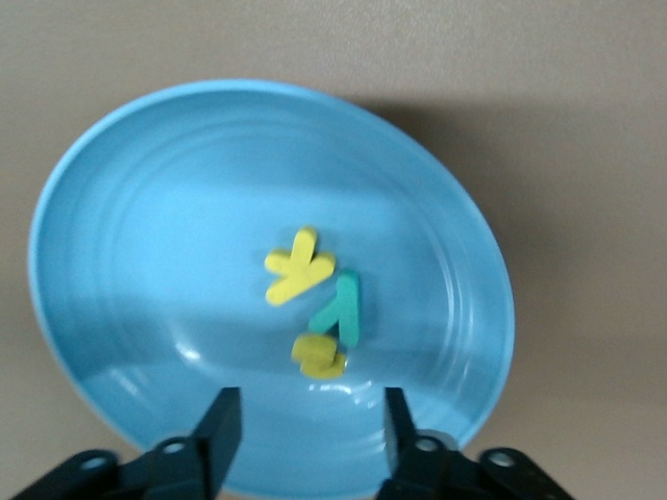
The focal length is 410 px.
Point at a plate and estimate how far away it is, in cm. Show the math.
Pixel: (126, 228)
Opposite edges: (48, 181), (499, 398)
Apparent size = √((499 - 48)² + (398 - 181)²) = 500 px
Real size ≈ 18.9 cm
Depth = focal length × real size / apparent size = 410 × 18.9 / 500 = 15.5 cm
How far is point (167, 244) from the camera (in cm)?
17.3
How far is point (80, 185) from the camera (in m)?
0.151
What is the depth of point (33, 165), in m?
0.173
